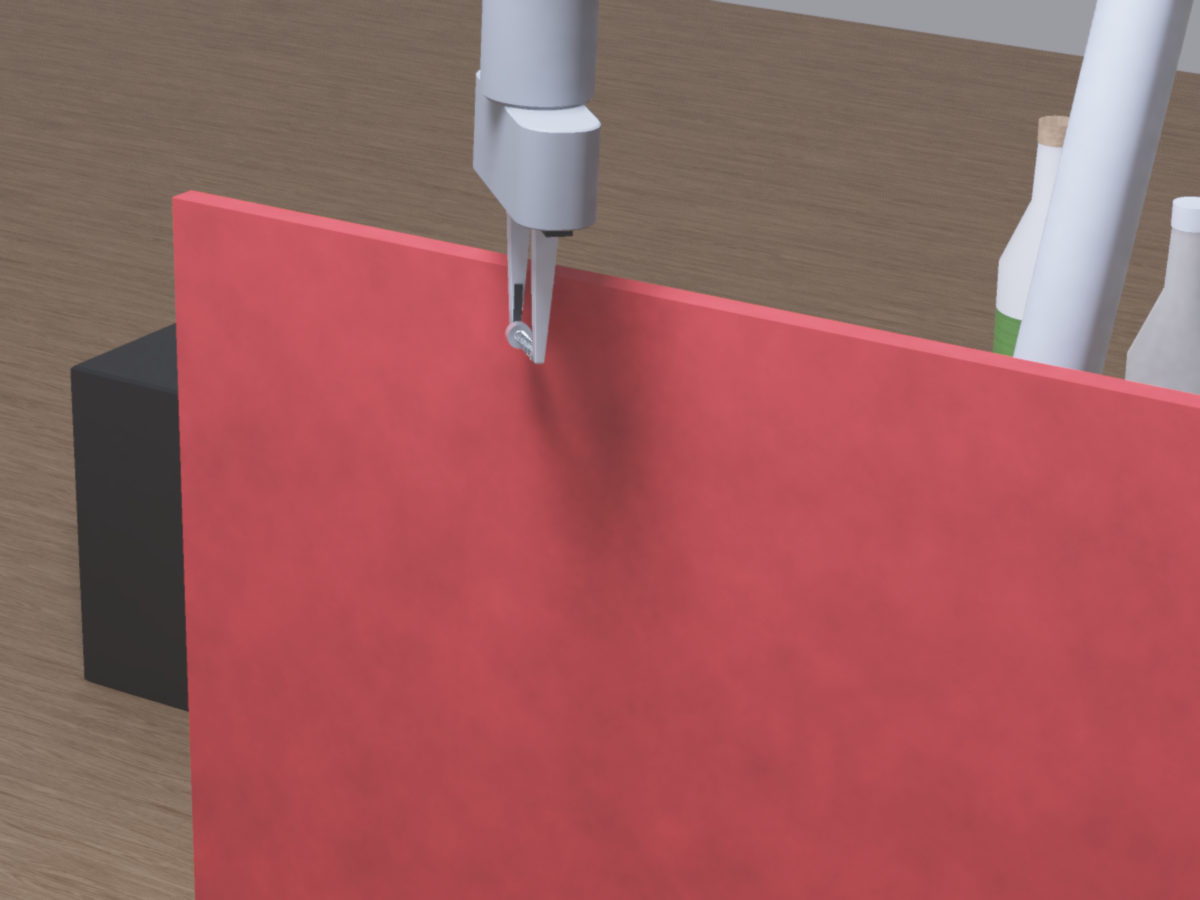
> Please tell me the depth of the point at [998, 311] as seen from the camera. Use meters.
2.43 m
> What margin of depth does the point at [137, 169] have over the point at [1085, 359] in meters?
4.19 m
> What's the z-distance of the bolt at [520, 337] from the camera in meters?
1.87 m
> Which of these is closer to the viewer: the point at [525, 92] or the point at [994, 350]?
The point at [525, 92]
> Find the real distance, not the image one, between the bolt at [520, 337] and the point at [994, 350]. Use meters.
0.68 m
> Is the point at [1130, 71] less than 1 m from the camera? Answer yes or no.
No
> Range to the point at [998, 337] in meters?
2.44 m
